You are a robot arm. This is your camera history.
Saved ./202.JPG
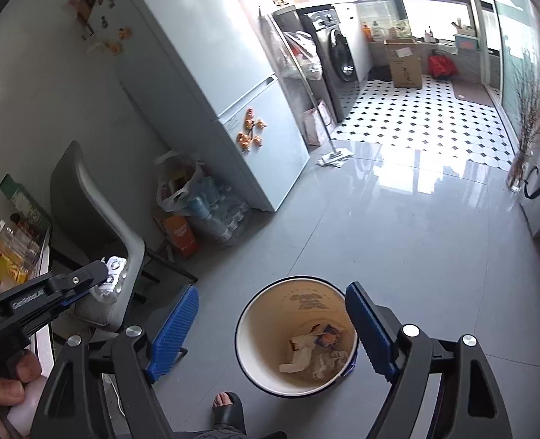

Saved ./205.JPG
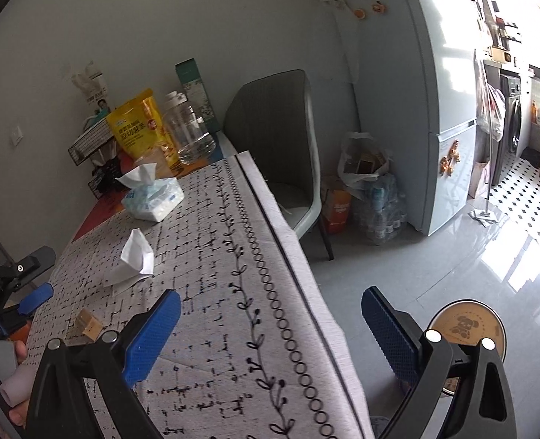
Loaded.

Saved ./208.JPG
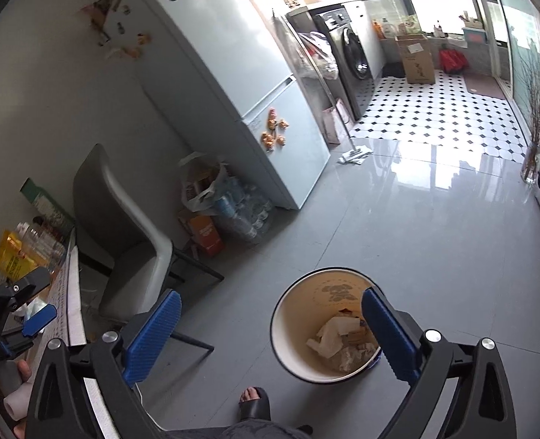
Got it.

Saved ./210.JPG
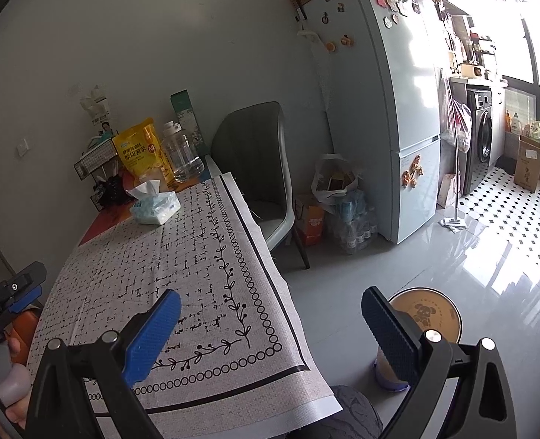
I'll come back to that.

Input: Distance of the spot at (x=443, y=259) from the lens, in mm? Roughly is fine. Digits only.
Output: 1005
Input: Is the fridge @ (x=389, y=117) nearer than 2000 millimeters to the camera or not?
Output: yes
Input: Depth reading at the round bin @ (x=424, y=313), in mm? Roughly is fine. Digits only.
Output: 553
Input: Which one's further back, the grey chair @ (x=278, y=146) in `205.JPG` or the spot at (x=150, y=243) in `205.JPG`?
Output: grey chair @ (x=278, y=146) in `205.JPG`
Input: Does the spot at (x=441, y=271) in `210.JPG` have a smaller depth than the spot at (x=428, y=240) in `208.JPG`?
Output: no
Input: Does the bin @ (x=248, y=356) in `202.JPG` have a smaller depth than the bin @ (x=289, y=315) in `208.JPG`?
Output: yes
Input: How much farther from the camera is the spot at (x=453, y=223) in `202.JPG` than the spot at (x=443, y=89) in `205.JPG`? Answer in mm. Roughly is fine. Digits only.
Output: 171
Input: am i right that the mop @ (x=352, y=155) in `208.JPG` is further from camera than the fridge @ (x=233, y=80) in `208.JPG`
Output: yes
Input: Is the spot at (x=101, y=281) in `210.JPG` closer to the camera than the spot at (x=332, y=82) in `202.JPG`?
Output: yes
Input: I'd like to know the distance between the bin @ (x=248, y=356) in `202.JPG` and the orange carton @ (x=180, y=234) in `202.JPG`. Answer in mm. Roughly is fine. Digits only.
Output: 890
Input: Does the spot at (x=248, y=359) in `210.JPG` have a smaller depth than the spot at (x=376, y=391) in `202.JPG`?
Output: yes
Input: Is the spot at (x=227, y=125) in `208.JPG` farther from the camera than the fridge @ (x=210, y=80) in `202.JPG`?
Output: yes
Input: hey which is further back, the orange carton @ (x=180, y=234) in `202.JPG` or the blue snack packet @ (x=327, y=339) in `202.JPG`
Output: orange carton
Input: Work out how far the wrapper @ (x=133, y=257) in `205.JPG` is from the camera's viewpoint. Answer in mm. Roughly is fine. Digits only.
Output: 264
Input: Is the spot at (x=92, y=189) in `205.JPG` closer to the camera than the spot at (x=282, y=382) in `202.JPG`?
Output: no
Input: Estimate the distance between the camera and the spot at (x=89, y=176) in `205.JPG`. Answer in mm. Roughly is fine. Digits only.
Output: 887
